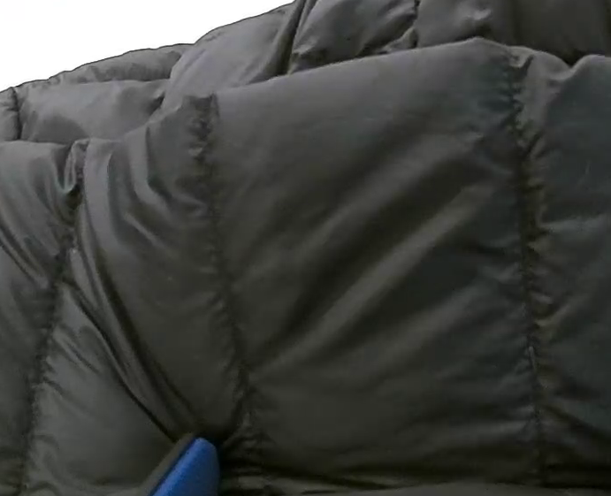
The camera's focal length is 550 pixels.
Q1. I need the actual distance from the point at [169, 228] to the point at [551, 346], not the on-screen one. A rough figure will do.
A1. 8 centimeters

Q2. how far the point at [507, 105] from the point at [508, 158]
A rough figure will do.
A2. 1 centimeter

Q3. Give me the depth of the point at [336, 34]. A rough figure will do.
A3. 13 centimeters

